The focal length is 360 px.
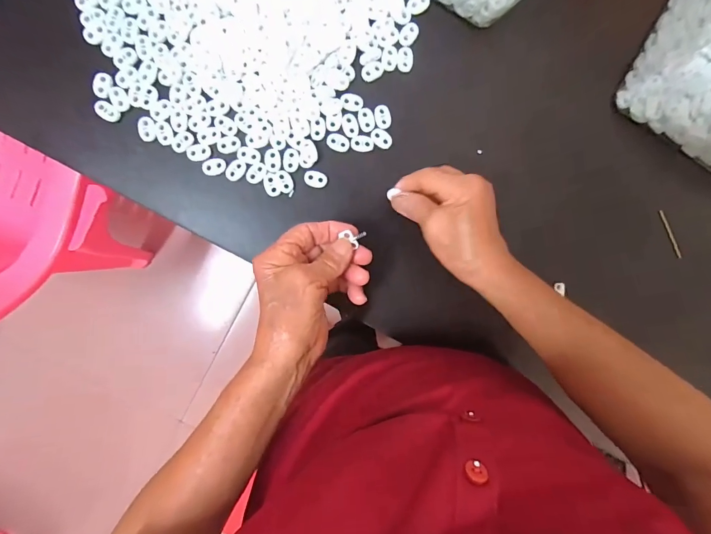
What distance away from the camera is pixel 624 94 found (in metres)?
0.367

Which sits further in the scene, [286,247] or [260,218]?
[260,218]

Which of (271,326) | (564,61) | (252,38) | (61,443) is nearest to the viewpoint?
(271,326)

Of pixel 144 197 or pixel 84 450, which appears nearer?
pixel 144 197

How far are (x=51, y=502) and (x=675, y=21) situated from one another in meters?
2.185

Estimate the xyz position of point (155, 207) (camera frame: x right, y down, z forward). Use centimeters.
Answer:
(-19.9, -6.0, 35.7)

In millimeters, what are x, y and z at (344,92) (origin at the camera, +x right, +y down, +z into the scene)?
(-11, -172, 355)

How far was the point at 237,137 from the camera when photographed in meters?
0.356

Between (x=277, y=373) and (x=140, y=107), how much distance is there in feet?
0.950

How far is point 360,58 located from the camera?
35.2cm

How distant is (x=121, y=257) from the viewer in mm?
1002

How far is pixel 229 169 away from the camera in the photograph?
356mm

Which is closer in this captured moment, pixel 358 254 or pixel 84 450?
pixel 358 254

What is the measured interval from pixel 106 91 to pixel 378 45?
26.4 cm

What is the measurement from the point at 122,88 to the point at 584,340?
0.455 metres

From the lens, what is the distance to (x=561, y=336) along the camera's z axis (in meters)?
0.268

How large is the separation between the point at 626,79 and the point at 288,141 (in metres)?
0.350

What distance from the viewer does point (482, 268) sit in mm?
279

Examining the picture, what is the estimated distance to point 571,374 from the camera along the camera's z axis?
0.273 metres

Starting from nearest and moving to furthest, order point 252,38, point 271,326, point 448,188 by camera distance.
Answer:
point 271,326 → point 448,188 → point 252,38

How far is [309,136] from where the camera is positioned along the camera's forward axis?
0.356 meters

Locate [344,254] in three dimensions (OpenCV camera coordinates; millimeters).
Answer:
(-9, -10, 292)

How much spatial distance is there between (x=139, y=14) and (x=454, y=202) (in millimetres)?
342
